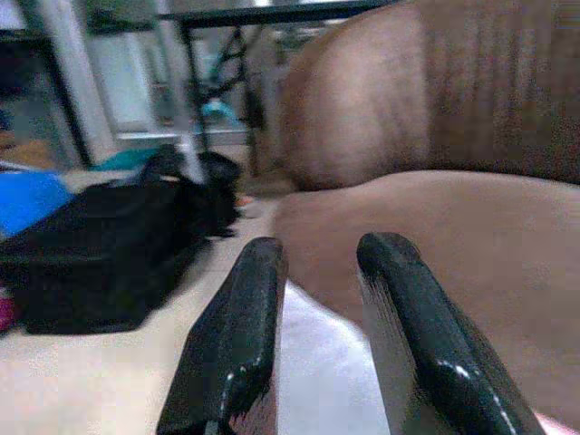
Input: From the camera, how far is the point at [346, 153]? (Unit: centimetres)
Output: About 72.0 cm.
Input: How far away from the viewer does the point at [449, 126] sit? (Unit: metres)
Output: The point at [449, 126] sits about 0.764 m away.
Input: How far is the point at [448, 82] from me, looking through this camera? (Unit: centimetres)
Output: 74.8 cm, roughly.
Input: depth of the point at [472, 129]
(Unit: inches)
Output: The camera is 29.5 in from the point at [472, 129].
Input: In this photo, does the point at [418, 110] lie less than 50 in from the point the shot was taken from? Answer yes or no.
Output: yes
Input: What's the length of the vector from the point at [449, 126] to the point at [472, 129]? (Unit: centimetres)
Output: About 4.6 cm apart.
